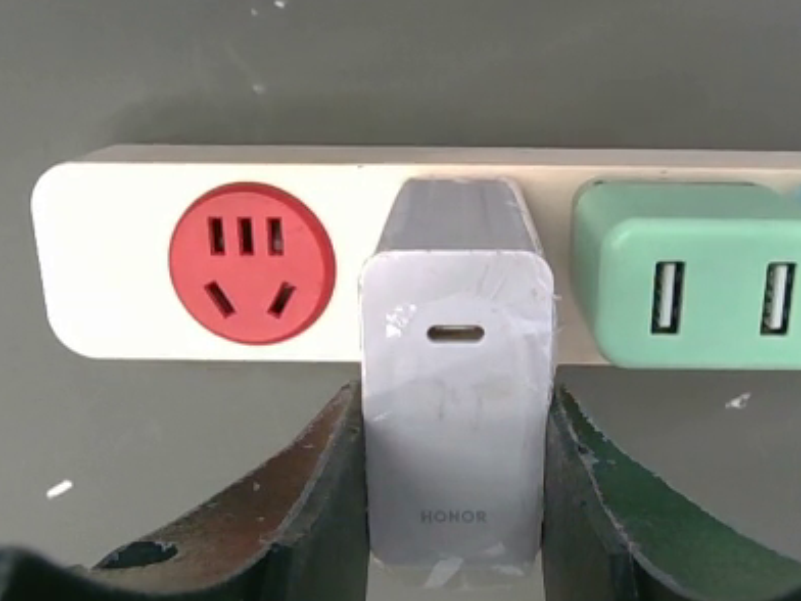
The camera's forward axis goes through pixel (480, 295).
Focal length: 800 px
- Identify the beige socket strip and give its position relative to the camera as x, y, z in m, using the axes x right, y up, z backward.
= (-0.082, 0.019, -0.173)
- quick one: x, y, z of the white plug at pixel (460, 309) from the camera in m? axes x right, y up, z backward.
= (-0.003, -0.002, -0.117)
